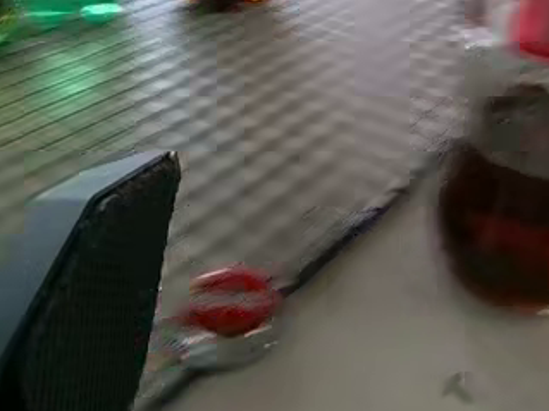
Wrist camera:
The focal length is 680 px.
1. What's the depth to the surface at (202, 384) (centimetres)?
Around 17.3 centimetres.
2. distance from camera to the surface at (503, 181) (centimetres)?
Around 17.4 centimetres.
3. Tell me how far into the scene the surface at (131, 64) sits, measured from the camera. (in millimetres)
Around 308 millimetres.
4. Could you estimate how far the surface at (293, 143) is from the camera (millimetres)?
Around 250 millimetres.
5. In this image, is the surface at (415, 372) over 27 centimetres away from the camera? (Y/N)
N.
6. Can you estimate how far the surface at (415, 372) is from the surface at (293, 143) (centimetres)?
Around 10.4 centimetres.
